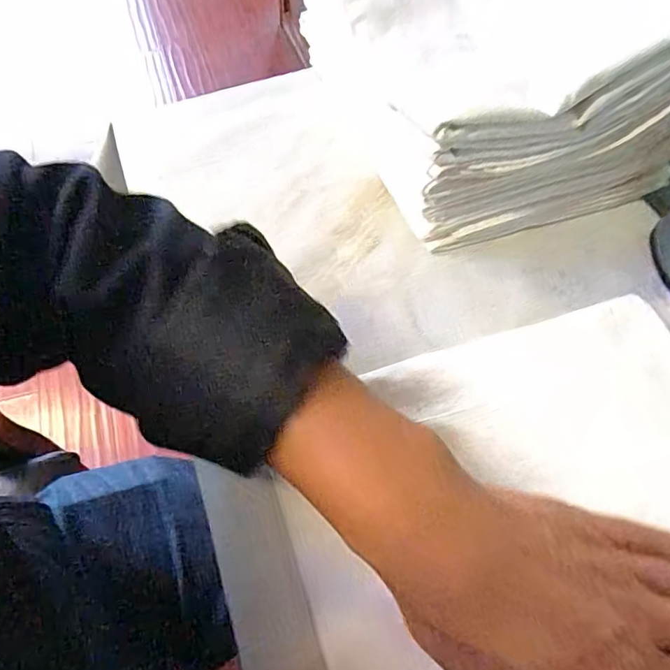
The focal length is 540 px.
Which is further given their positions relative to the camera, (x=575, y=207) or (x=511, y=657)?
(x=575, y=207)

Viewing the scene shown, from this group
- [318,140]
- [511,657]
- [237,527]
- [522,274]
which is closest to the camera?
[511,657]

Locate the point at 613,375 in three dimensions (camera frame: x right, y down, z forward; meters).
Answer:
(0.172, 0.024, 0.366)

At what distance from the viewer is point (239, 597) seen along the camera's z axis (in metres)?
0.308

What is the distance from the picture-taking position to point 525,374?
36.1 centimetres

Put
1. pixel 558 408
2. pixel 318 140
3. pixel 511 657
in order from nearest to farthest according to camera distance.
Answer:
pixel 511 657
pixel 558 408
pixel 318 140

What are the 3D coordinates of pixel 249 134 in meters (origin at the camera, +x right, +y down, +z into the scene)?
(-0.081, -0.184, 0.481)

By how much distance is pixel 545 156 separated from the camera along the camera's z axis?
1.214ft

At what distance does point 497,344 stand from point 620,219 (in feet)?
0.512

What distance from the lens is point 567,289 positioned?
1.294ft

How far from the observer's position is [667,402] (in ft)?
1.175

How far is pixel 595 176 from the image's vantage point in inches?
15.86

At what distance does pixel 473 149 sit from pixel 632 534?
0.226 m

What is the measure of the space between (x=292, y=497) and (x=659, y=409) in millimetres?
230

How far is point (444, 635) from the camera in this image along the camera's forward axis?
0.712ft

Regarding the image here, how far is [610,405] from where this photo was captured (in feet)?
1.171

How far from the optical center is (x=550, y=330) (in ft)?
1.241

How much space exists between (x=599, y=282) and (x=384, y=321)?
0.151 m

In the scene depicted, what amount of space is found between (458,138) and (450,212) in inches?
2.54

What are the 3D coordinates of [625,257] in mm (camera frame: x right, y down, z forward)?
(202, -56, 408)

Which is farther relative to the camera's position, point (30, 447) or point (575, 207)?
point (30, 447)

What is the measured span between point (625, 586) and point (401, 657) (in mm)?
111

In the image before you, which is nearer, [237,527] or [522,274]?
[237,527]
